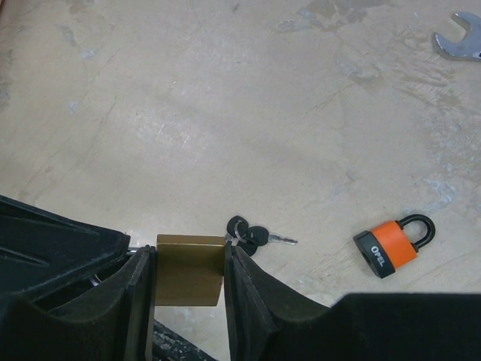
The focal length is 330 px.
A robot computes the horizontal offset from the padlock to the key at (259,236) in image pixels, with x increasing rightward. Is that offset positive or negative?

Negative.

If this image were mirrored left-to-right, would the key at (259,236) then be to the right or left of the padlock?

Right.

